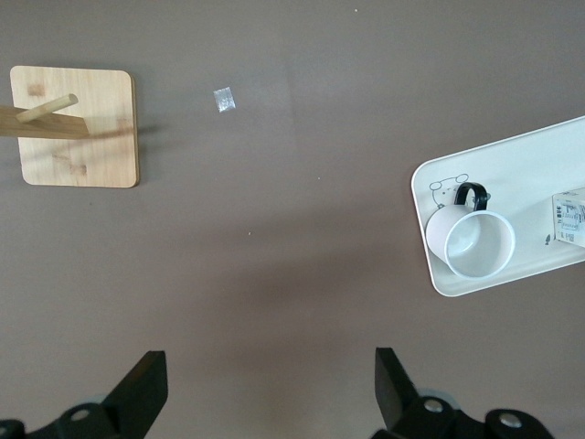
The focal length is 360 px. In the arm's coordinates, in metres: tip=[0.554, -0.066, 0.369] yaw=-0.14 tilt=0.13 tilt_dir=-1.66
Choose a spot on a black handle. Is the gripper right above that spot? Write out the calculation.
Black handle: pixel (478, 189)
Spot straight below the gripper: (286, 210)
Gap right in the picture ≈ 0.255 m
Gap up in the picture ≈ 0.034 m
Picture right, in the arm's axes = (cos(yaw), sin(yaw)) = (cos(-0.14), sin(-0.14)) = (0.990, -0.140)
Picture up, in the arm's axes = (-sin(yaw), cos(yaw)) = (0.140, 0.990)
Move = gap right × picture right + gap up × picture up = 0.255 × (0.990, -0.140) + 0.034 × (0.140, 0.990) = (0.257, -0.002) m
New position = tip + move = (0.554, -0.066) + (0.257, -0.002) = (0.811, -0.068) m
Distance to move = √(0.257² + (-0.002)²) = 0.257 m
Lined up (within 0.02 m)? 0.257 ≥ 0.02, so no
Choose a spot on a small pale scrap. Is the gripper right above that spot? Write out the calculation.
Small pale scrap: pixel (224, 98)
Spot straight below the gripper: (286, 210)
Gap right in the picture ≈ -0.082 m
Gap up in the picture ≈ 0.161 m
Picture right, in the arm's axes = (cos(yaw), sin(yaw)) = (cos(-0.14), sin(-0.14)) = (0.990, -0.140)
Picture up, in the arm's axes = (-sin(yaw), cos(yaw)) = (0.140, 0.990)
Move = gap right × picture right + gap up × picture up = -0.082 × (0.990, -0.140) + 0.161 × (0.140, 0.990) = (-0.059, 0.171) m
New position = tip + move = (0.554, -0.066) + (-0.059, 0.171) = (0.495, 0.105) m
Distance to move = √((-0.059)² + 0.171²) = 0.181 m
Lined up (within 0.02 m)? 0.181 ≥ 0.02, so no
